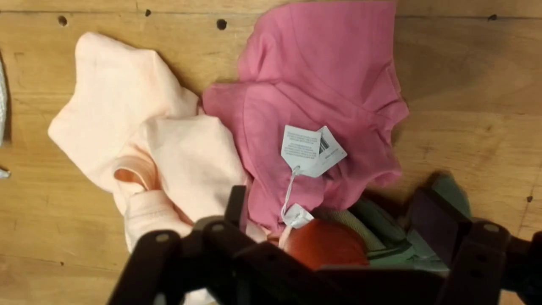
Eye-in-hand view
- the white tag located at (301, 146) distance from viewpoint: 256 mm.
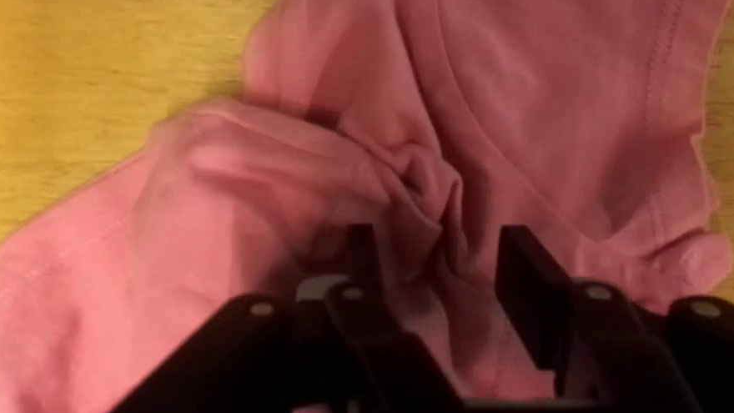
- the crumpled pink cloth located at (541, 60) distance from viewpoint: 178 mm.
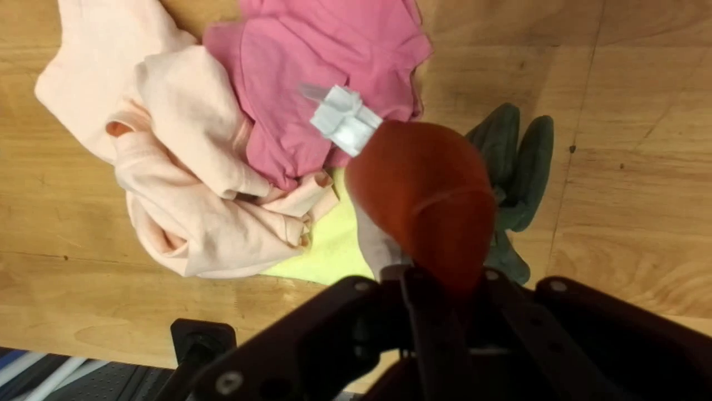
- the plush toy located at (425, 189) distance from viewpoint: 129 mm.
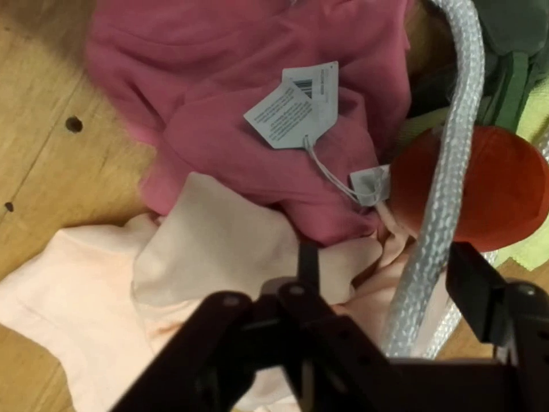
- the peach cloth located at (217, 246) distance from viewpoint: 200 mm.
